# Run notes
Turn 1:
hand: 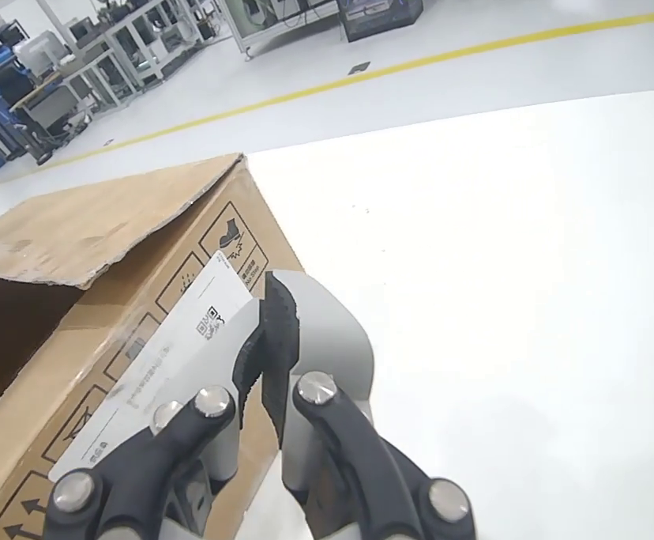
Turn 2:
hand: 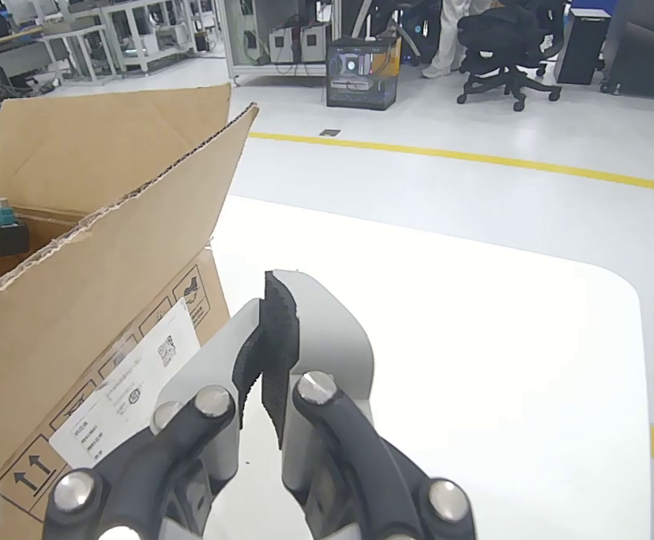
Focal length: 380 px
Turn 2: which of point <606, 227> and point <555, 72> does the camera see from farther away point <555, 72>
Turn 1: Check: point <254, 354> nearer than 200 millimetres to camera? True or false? True
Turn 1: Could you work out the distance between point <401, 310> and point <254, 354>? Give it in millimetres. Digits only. 219
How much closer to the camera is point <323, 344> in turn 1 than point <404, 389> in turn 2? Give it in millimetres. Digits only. 266
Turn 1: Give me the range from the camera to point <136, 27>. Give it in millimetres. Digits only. 4292
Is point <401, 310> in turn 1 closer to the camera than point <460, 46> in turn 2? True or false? True
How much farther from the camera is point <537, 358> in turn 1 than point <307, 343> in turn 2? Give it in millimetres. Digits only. 157
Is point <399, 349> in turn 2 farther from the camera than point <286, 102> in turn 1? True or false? False
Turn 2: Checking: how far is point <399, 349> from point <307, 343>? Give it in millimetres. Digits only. 322
